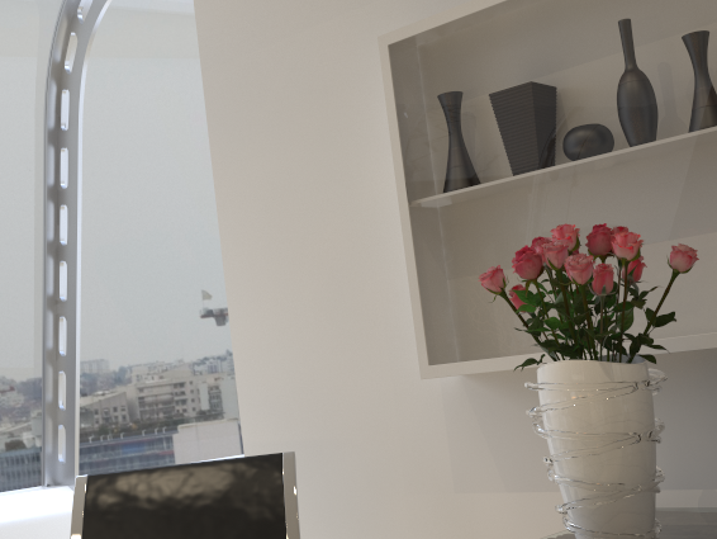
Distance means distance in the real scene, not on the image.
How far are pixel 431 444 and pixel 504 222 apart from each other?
0.72 metres

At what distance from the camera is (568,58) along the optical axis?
2.66 meters

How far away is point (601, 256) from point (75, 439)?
4103mm

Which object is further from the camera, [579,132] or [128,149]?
[128,149]

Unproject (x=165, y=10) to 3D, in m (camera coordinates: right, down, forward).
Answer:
(-1.01, -1.35, 5.83)

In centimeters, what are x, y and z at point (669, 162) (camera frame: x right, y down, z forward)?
(68, -23, 250)

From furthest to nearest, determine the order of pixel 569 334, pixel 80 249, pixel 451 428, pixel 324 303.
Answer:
pixel 80 249, pixel 324 303, pixel 451 428, pixel 569 334

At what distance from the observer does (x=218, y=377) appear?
662 centimetres

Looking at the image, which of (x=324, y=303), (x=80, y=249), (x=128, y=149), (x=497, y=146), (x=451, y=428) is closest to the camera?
(x=497, y=146)

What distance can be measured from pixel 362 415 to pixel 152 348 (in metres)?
3.25

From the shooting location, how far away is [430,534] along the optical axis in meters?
3.14

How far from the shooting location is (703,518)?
8.13 feet

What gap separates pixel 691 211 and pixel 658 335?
0.92ft

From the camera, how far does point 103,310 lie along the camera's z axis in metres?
6.12

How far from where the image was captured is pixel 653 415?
7.31 ft

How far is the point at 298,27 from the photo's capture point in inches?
136

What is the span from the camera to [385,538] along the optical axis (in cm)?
325

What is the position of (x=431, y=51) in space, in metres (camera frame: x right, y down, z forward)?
(0.19, -0.56, 2.91)

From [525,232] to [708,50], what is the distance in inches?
23.3

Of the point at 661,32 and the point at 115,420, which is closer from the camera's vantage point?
the point at 661,32

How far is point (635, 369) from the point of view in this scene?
7.22 feet

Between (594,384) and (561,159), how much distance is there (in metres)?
0.71

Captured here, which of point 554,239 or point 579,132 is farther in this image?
point 579,132
